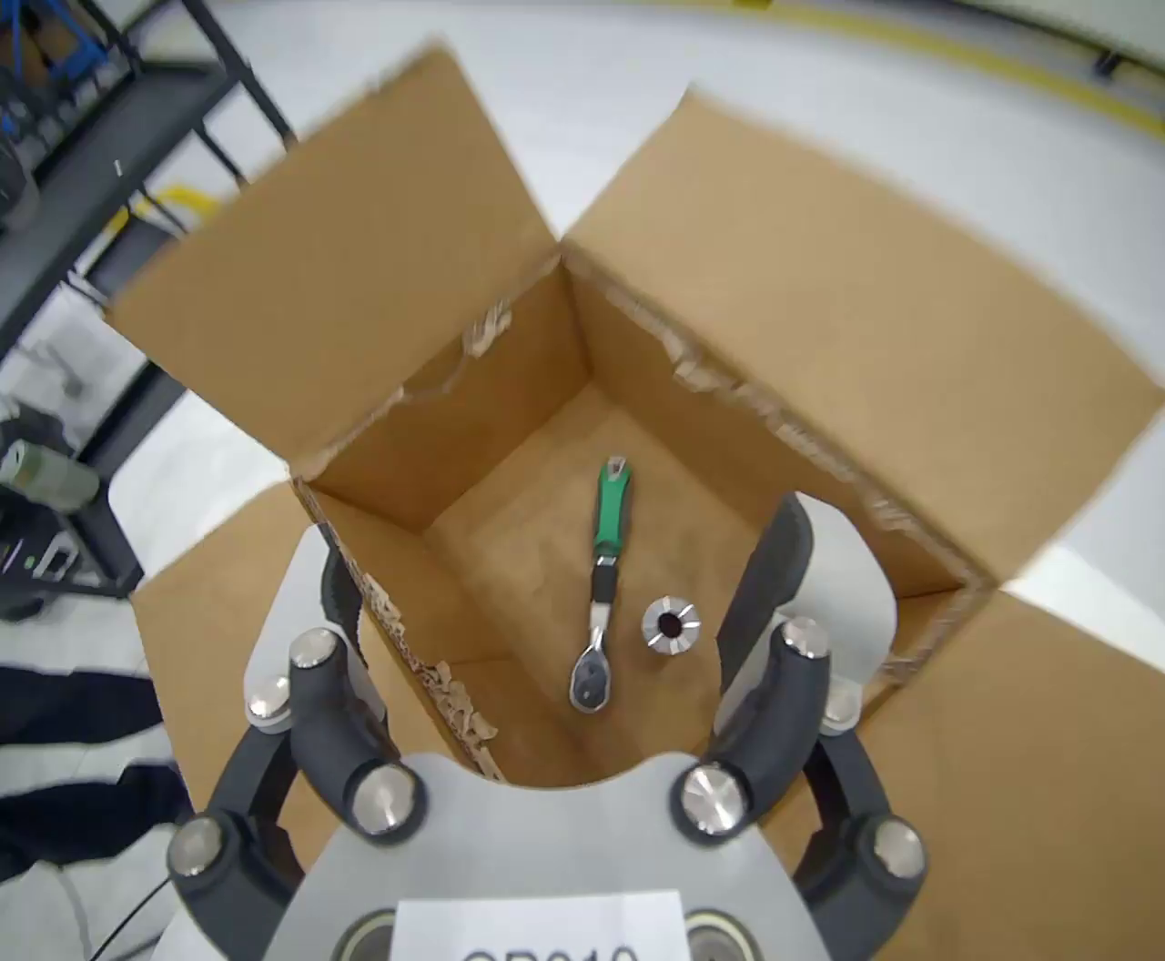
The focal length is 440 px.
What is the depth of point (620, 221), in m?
0.282
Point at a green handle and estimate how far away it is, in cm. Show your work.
Pixel: (612, 509)
Edge pixels: (609, 556), (615, 457)
Size in the image = √((615 - 609)² + (556 - 457)²) = 99 px
Physical size ≈ 8.4 cm
Distance from the camera = focal length × physical size / size in the image = 440 × 8.4 / 99 = 37.3 cm
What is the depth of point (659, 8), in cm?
156.4
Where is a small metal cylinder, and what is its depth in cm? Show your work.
Pixel: (673, 619)
Edge pixels: (665, 654), (676, 597)
Size in the image = √((676 - 665)² + (654 - 597)²) = 58 px
Physical size ≈ 4.4 cm
Distance from the camera = focal length × physical size / size in the image = 440 × 4.4 / 58 = 33.4 cm
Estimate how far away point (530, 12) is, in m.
1.710
